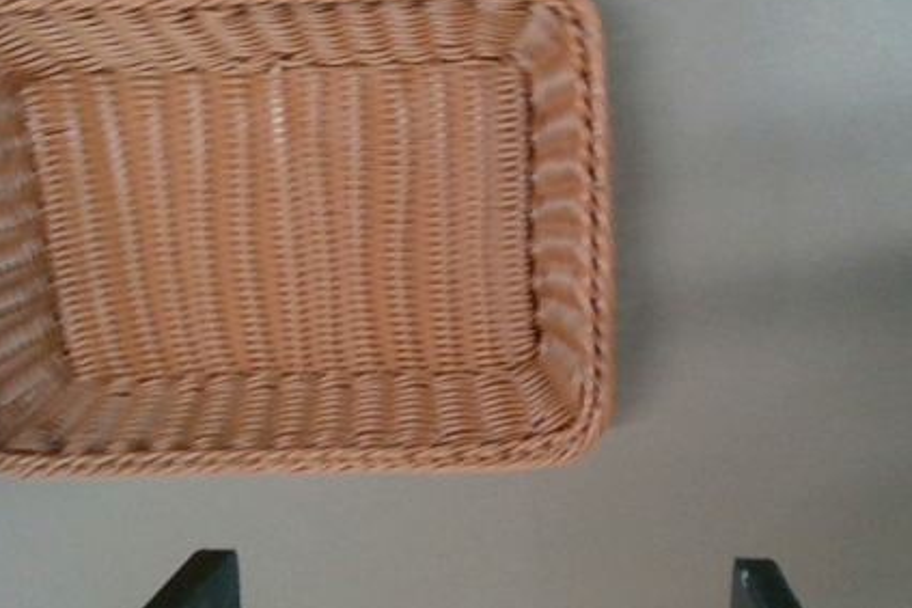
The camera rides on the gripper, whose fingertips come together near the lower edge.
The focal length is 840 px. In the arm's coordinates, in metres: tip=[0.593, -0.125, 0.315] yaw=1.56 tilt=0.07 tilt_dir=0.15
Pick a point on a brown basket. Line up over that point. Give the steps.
Brown basket: pixel (238, 223)
Where the gripper would land: (515, 313)
Gap right in the picture ≈ -0.153 m
Gap up in the picture ≈ 0.053 m
Picture right, in the arm's axes = (cos(yaw), sin(yaw)) = (cos(1.56), sin(1.56)) = (0.011, 1.000)
Picture up, in the arm's axes = (-sin(yaw), cos(yaw)) = (-1.000, 0.011)
Move = gap right × picture right + gap up × picture up = -0.153 × (0.011, 1.000) + 0.053 × (-1.000, 0.011) = (-0.055, -0.152) m
Goal = tip + move = (0.593, -0.125) + (-0.055, -0.152) = (0.538, -0.277) m
Distance to move = √((-0.055)² + (-0.152)²) = 0.162 m
Already lined up (within 0.02 m)? 0.162 ≥ 0.02, so no
